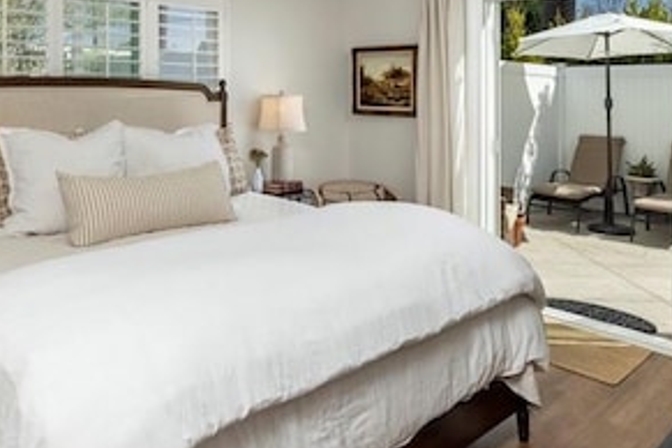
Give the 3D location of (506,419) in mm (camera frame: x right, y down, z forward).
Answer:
(718, 823, 2987)

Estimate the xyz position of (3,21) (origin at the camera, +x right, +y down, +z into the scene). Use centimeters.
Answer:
(-172, -105, 328)

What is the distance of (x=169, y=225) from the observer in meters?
2.85

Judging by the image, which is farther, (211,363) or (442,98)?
(442,98)

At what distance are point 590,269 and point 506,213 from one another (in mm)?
971

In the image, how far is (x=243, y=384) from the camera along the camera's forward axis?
63.5 inches

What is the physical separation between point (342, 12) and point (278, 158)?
4.53 ft

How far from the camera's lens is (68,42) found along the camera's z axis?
3547 millimetres

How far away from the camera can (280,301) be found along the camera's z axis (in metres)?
1.82

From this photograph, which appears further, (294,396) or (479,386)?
(479,386)

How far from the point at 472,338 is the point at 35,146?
2.02 metres

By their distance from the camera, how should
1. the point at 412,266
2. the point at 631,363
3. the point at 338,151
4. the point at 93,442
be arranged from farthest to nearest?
the point at 338,151, the point at 631,363, the point at 412,266, the point at 93,442

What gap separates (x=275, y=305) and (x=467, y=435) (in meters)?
1.16

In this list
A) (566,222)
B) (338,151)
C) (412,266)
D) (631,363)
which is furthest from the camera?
(566,222)

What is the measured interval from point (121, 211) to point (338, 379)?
129 centimetres

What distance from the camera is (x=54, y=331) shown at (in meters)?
1.52

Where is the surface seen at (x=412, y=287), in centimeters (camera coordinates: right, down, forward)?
(23, 19, 213)

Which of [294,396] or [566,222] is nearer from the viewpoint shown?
[294,396]

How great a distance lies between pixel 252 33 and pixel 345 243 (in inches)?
109

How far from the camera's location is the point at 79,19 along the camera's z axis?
3583 millimetres

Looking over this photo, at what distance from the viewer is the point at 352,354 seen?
1885 mm

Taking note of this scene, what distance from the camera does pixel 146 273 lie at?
6.10 feet

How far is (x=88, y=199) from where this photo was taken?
267 cm
